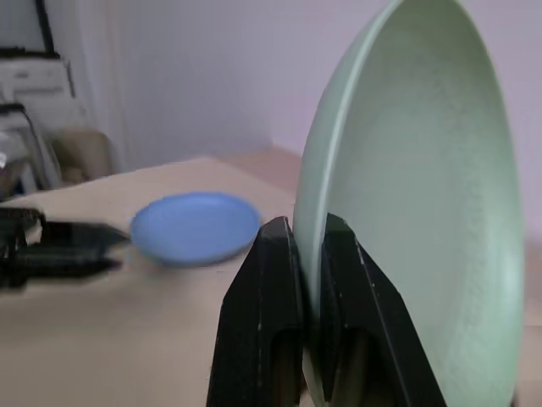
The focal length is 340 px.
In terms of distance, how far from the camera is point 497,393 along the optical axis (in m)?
0.159

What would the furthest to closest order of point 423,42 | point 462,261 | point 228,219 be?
point 228,219, point 462,261, point 423,42

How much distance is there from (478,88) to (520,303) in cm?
11.8

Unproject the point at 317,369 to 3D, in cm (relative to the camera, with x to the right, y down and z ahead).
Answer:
(1.0, 3.4, 6.9)

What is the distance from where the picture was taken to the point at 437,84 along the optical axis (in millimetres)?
149

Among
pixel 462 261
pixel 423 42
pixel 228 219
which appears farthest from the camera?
pixel 228 219

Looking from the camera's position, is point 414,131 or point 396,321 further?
point 414,131

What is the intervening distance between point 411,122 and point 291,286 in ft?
0.372

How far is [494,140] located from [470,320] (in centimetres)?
9.7

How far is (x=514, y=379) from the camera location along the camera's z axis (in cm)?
16.5

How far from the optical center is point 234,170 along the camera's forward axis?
2.452 feet

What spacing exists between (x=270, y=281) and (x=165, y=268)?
0.383 metres

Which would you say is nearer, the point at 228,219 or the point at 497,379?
the point at 497,379

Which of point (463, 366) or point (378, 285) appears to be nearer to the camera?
point (378, 285)

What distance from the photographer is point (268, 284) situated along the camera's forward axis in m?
0.064

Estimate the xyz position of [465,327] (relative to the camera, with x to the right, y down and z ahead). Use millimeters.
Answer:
(105, 66, 175)

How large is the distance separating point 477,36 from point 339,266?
132 millimetres

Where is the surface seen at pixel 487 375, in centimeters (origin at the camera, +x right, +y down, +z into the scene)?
(11.0, 8.5, 16.4)

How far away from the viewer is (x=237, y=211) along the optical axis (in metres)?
0.532

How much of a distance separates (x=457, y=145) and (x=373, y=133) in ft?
0.240

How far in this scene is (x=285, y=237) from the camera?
7.4 cm

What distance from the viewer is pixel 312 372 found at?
7.1 centimetres

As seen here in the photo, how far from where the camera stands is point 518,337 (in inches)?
6.83
